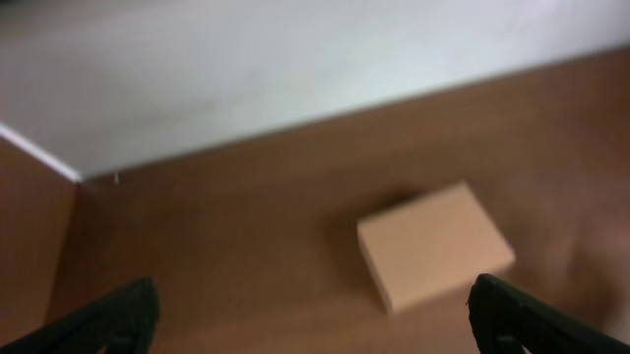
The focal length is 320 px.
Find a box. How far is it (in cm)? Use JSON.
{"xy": [433, 247], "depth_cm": 48.9}
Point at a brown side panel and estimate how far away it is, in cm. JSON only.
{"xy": [30, 236], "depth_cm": 64.1}
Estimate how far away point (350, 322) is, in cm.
54.9
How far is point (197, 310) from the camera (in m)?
0.60
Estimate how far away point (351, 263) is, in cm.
60.1
